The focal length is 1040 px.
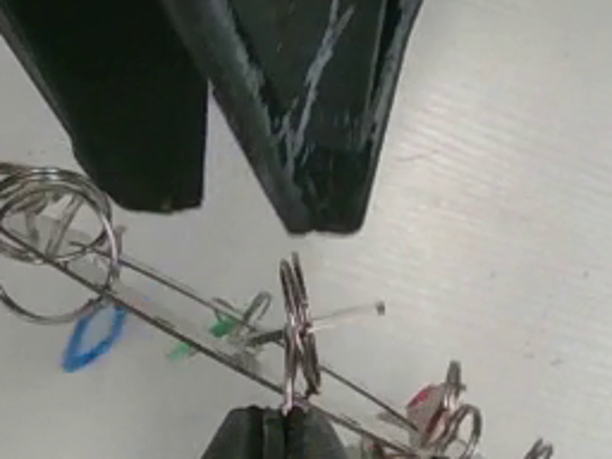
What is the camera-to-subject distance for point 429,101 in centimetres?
41.1

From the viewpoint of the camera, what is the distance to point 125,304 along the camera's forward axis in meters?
0.409

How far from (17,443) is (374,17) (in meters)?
0.316

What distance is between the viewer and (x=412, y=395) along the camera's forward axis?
40.4 centimetres

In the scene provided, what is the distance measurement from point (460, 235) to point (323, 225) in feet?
0.875

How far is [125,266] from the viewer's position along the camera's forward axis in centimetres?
41.1

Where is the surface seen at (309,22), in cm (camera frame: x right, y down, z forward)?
(0.0, -2.7, 13.9)

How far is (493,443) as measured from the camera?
15.85 inches

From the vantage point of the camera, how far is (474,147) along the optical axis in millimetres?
409

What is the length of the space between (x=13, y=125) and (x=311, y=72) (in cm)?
30.0

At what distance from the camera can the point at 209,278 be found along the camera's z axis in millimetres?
410

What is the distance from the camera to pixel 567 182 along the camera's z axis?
407 millimetres

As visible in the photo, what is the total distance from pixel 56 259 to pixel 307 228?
0.283m

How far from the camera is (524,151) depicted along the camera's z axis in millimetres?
408

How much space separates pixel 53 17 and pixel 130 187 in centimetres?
3.1

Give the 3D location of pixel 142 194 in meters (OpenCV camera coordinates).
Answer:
(-0.029, -0.006, 0.182)

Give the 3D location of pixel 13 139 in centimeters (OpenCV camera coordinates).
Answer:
(-11.6, -3.5, 41.5)
